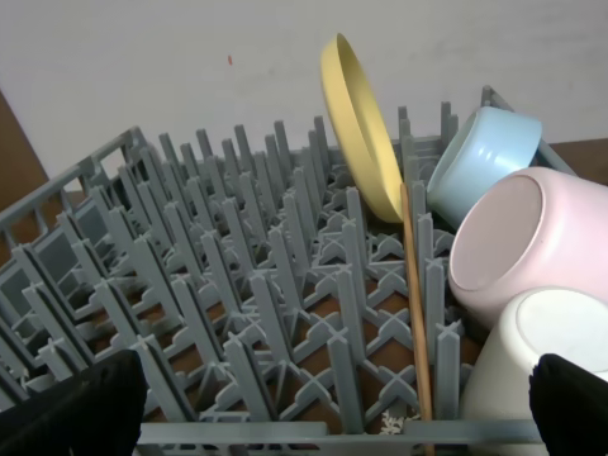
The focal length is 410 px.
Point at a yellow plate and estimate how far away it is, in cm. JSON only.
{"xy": [376, 190], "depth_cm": 33.3}
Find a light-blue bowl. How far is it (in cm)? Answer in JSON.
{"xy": [492, 147], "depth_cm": 32.0}
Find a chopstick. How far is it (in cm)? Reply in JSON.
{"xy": [413, 278], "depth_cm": 29.6}
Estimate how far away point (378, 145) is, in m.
0.452
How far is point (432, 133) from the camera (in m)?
0.581
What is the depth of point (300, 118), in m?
0.585
